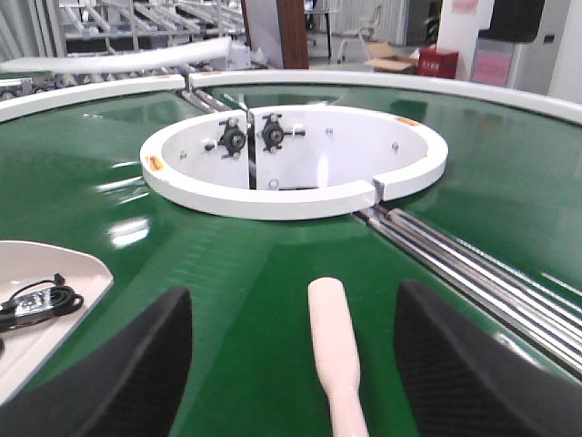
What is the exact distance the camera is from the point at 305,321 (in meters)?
0.510

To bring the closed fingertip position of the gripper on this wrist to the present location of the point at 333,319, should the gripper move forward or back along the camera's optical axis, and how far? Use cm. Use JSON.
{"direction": "forward", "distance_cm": 30.9}

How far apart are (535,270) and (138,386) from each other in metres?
0.636

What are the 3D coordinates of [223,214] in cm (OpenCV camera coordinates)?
(-11.0, 1.7, 72.7)

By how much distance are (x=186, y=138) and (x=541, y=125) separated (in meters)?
0.932

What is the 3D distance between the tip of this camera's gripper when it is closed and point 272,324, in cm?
40.2

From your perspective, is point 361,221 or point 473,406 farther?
point 361,221

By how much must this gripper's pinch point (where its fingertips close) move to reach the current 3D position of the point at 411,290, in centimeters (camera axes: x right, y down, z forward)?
(3.2, -0.6, 0.2)

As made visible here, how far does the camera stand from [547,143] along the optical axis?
1.085 metres

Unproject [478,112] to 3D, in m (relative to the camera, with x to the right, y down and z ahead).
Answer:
(0.554, -0.270, 1.341)

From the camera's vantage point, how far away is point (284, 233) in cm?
68.8

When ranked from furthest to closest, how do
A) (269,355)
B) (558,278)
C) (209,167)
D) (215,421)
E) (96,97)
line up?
(96,97), (209,167), (558,278), (269,355), (215,421)

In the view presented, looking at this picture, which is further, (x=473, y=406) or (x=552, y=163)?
(x=552, y=163)

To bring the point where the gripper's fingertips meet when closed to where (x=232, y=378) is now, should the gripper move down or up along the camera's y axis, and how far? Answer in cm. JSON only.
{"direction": "down", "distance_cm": 13.9}

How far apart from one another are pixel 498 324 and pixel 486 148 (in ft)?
2.105

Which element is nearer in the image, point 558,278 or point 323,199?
point 558,278

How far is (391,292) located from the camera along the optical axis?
0.559 meters

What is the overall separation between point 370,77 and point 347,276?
1265mm

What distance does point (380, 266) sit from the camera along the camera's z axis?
0.612 meters

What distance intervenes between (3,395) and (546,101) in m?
1.445

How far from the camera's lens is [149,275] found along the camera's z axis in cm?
58.9

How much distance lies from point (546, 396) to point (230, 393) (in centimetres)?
39.6

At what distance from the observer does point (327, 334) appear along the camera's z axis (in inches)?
16.22

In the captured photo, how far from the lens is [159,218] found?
0.729m

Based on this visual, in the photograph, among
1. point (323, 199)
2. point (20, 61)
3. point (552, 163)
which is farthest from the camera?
point (20, 61)

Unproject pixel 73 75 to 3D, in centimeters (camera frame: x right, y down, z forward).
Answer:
(-93.1, -54.9, 194.2)

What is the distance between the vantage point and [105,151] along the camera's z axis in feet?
3.327
